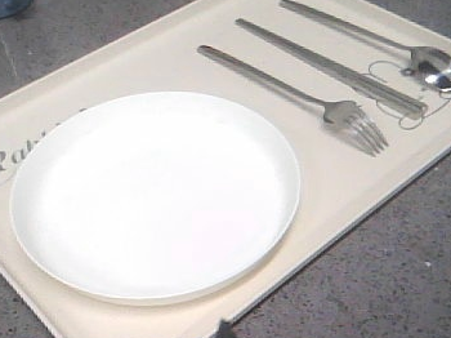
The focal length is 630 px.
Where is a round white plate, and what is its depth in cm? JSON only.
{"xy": [153, 198], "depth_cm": 41.4}
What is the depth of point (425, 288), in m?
0.362
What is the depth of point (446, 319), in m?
0.348
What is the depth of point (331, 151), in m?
0.437
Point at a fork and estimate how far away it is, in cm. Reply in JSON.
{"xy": [343, 114], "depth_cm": 45.8}
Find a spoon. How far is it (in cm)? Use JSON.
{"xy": [434, 69], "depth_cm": 48.3}
